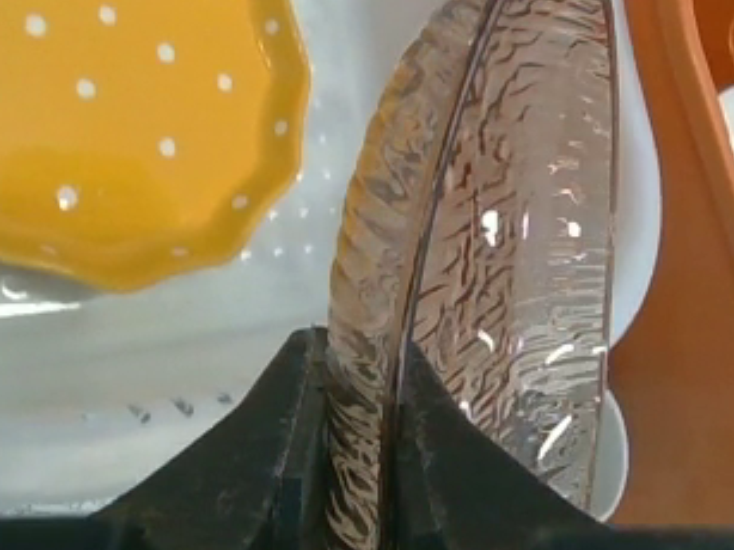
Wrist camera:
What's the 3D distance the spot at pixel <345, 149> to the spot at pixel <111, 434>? 10.8 inches.
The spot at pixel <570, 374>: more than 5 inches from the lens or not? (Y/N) Y.
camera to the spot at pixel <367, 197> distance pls 5.1 inches.
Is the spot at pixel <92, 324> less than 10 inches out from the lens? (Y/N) N.
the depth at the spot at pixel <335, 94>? 18.3 inches.
